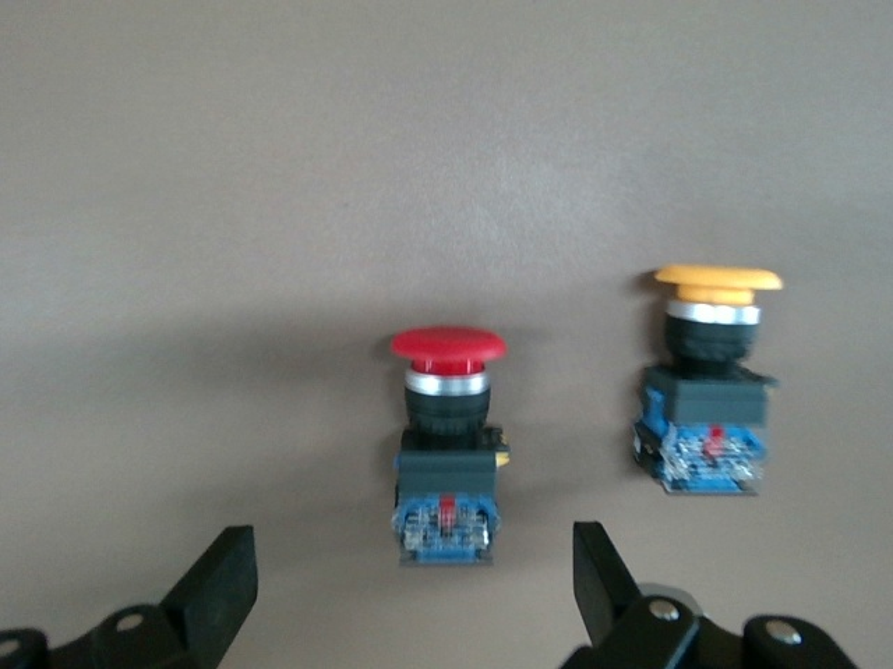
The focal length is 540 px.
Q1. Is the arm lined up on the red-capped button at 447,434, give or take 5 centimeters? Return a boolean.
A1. True

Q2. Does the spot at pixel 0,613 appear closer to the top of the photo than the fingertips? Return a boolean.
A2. False.

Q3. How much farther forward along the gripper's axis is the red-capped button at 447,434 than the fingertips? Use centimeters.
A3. The red-capped button at 447,434: 1.8 centimeters.

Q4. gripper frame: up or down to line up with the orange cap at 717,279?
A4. For pointing at the orange cap at 717,279, the required vertical shift in the tool frame is up.

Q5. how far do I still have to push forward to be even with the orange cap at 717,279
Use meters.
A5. Around 0.020 meters forward.

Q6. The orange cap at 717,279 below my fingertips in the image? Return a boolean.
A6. False.

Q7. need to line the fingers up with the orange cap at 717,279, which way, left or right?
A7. For the orange cap at 717,279, it's right.

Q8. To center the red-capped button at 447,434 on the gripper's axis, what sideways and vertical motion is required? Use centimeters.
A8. Move the gripper 1.0 centimeters right and 2.5 centimeters up.

